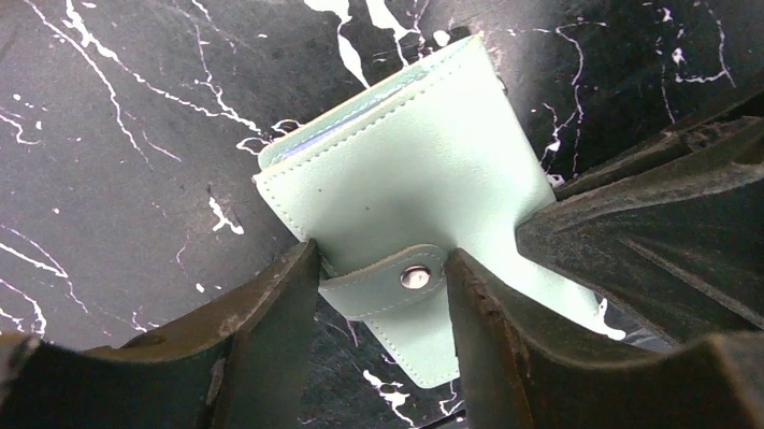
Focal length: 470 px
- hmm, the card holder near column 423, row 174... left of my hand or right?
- Right.
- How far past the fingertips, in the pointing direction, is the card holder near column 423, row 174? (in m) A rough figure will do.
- 0.01 m.
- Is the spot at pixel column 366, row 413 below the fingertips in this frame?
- Yes.
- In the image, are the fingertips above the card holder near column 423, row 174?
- No.
